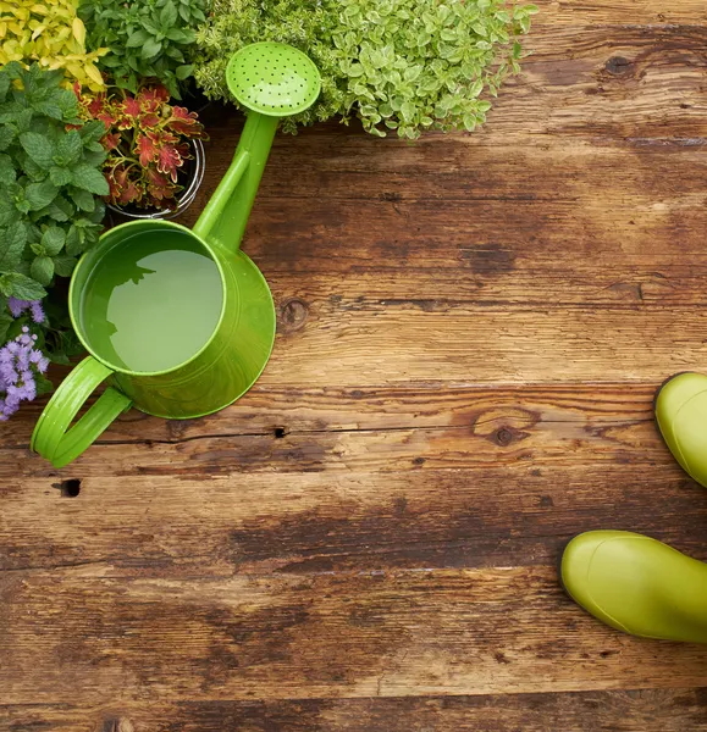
object width the potted plant at (148, 150) (inches):
5.1
the green watering can at (181, 288) breadth (inches):
7.2
real length of the green watering can at (181, 288) (inches):
17.6
the potted plant at (148, 150)–the watering can handle at (67, 409) distance (inches):
9.8
Euclidean the watering can spout at (265, 106)–the black plant pot at (182, 198) (inches):
6.8
the watering can handle at (67, 409) distance to camera (inches):
37.2
